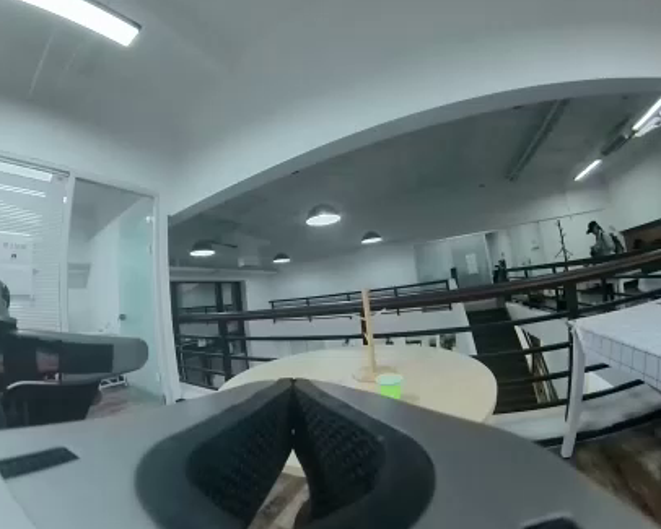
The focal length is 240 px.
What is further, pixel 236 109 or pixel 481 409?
pixel 236 109

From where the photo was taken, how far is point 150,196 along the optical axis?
2.025m

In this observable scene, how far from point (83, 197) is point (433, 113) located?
115.84 inches

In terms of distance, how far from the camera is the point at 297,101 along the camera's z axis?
1.677 metres

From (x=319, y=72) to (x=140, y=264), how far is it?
2.420 meters

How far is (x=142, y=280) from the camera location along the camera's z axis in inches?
79.75

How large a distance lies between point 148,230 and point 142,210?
0.922 feet

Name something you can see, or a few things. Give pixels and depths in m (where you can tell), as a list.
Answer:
- green cup (391,384): 0.617 m
- mug tree (367,327)

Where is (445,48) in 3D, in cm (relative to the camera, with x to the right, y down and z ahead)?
(79.8, -140.5, 124.5)

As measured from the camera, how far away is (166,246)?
2111 millimetres

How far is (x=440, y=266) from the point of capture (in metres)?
6.294

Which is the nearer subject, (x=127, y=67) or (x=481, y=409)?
(x=481, y=409)

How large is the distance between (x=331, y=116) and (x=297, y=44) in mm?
906

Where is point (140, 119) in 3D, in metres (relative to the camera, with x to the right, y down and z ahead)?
(-1.974, -1.557, 1.913)

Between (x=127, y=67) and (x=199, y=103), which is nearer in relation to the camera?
(x=127, y=67)

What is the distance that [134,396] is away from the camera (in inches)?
81.72

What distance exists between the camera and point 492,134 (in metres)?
3.605

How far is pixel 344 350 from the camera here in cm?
126.1
